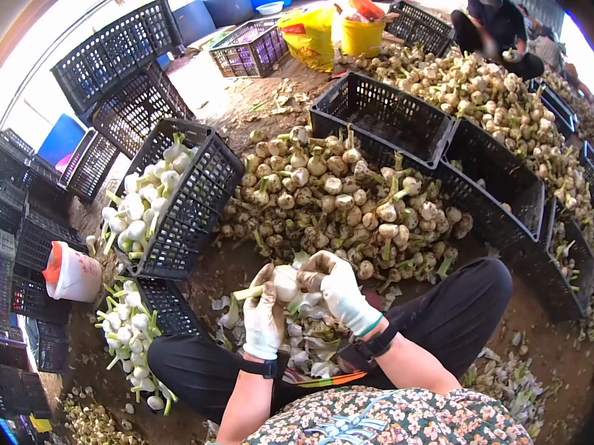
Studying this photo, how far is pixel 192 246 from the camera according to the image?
0.649 meters

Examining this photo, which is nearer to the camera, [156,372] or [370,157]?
[156,372]

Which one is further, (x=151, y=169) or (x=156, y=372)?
(x=151, y=169)

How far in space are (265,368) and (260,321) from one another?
0.293 feet

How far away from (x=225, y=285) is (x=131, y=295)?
0.346 m

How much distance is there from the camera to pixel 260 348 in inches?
12.84

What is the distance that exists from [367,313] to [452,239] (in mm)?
560

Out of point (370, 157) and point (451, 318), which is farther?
point (370, 157)

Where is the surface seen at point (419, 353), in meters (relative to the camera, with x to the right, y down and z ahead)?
(0.194, 0.202, 0.277)

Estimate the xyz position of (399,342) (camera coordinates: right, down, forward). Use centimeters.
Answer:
(16.2, 18.7, 29.8)

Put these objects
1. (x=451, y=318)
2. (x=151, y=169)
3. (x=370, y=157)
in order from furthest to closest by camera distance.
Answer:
(x=370, y=157)
(x=151, y=169)
(x=451, y=318)

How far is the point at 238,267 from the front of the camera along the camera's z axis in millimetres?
789

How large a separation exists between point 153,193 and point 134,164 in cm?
15.9

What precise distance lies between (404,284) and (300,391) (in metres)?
0.452

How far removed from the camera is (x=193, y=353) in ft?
1.139

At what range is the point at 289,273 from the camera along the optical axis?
1.211ft

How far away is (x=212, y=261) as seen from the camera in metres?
0.778

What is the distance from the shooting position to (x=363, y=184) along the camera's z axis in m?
0.648

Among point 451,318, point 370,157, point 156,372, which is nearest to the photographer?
point 451,318

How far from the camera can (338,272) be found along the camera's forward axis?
35.2cm

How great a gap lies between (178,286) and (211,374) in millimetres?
512

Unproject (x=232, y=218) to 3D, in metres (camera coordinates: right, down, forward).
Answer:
(-0.223, -0.014, 0.773)

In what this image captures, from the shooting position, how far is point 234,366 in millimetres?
342
